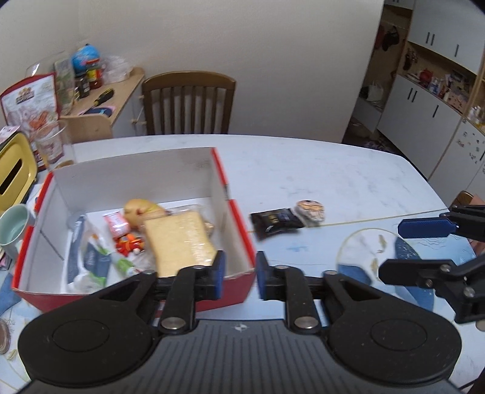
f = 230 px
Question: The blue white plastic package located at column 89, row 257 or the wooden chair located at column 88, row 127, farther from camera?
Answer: The wooden chair, I'd say.

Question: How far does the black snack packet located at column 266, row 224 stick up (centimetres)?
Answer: It's 2.7 cm tall.

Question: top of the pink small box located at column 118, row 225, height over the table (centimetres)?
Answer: It reaches 4.0 cm.

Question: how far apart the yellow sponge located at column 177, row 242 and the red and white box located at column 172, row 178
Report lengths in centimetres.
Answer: About 12.9 cm.

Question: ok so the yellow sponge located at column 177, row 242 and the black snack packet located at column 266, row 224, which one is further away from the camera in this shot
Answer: The black snack packet, by depth.

